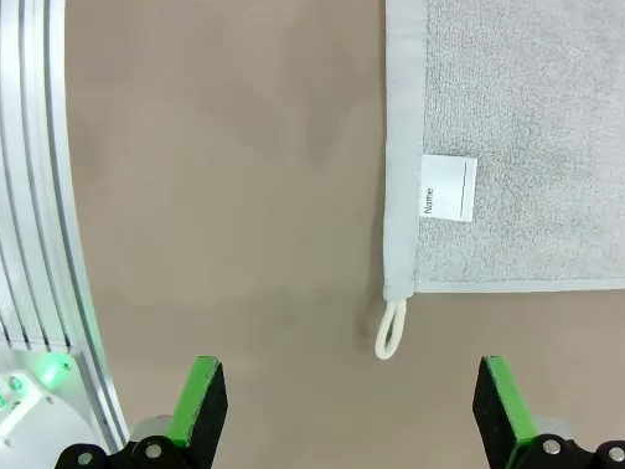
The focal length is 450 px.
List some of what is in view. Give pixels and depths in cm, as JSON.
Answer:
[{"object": "white sewn label", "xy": [447, 186], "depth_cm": 21.3}, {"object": "bare bench", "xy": [233, 134], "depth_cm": 20.9}, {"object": "towel", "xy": [568, 108], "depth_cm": 19.7}]

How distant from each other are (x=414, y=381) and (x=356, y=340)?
4.6 centimetres

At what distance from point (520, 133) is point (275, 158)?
0.12m

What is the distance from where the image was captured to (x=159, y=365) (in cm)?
25.4

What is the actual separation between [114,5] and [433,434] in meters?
0.31

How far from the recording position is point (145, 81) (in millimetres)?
201

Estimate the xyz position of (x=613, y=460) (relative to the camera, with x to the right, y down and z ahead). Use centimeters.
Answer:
(7.3, 5.4, 8.2)

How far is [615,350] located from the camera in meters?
0.24

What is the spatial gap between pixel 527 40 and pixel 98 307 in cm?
27.3

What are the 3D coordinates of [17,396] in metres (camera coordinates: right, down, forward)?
(-0.323, 0.170, 0.393)

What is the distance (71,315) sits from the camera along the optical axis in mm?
403

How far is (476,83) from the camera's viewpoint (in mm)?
197

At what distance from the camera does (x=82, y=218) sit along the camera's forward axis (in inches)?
8.85

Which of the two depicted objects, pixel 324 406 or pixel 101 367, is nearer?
pixel 324 406

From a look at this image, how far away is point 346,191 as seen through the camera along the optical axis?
0.710 ft

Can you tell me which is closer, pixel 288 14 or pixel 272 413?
pixel 288 14

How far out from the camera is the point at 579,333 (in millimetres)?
239

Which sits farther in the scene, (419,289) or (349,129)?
(419,289)
